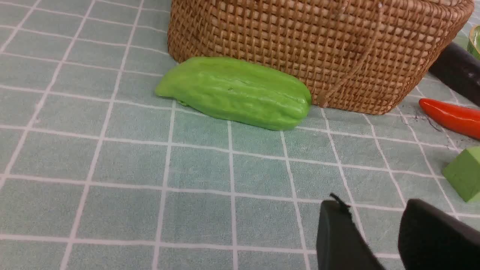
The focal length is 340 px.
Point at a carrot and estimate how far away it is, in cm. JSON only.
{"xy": [449, 116], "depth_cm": 35.9}
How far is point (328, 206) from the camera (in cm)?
10.9
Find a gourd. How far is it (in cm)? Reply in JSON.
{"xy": [236, 92], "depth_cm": 26.6}
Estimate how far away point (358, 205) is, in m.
0.26
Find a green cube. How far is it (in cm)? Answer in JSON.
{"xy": [462, 174], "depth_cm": 29.8}
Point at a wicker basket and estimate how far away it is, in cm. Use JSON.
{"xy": [319, 45], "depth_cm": 28.8}
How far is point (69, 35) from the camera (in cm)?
31.4
